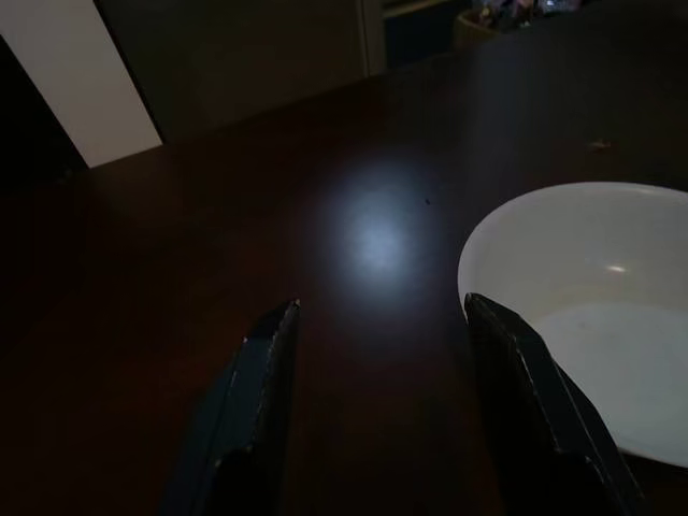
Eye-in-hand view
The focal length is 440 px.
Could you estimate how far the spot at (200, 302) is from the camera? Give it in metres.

0.252 metres

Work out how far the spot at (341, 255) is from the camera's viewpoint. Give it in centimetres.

26.4 centimetres

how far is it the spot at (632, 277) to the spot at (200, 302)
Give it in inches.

8.9 inches

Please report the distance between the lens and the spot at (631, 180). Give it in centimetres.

27.8 centimetres

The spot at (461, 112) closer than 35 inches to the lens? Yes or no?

Yes

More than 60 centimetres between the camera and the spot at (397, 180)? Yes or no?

No

